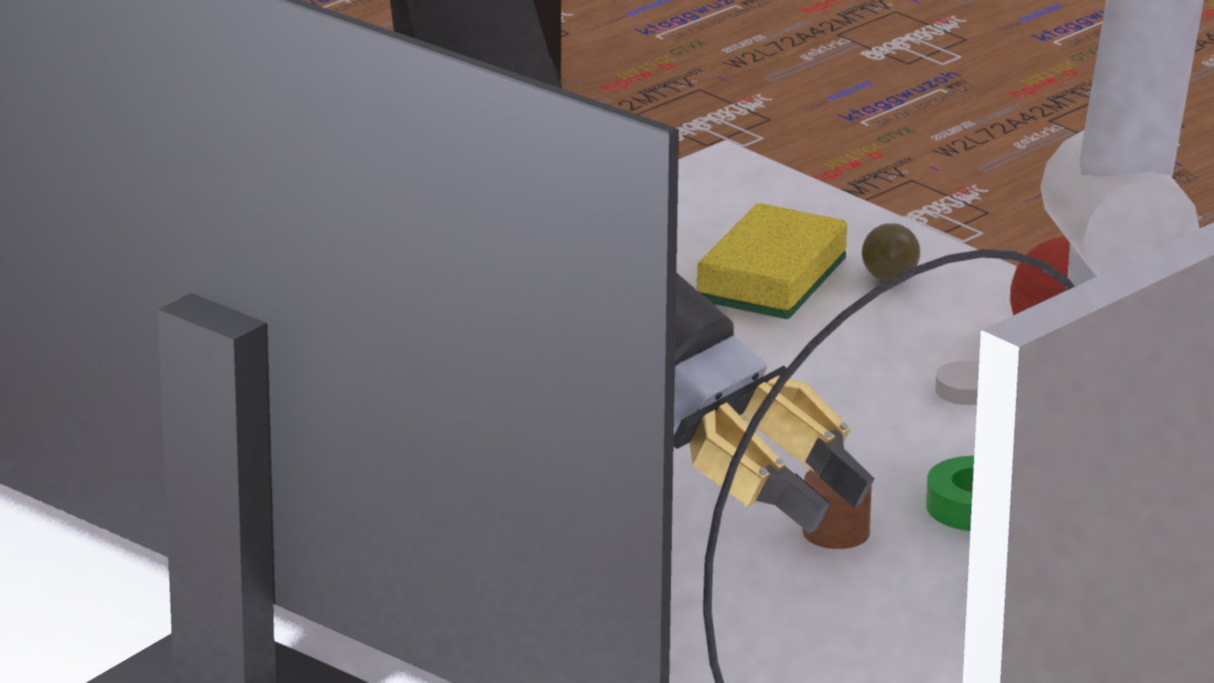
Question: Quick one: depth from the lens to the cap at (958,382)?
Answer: ~2.97 metres

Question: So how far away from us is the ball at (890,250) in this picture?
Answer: ~3.10 metres

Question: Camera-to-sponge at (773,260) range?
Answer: ~3.09 metres

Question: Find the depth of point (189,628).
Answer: ~2.55 metres

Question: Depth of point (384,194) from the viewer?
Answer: ~2.36 metres

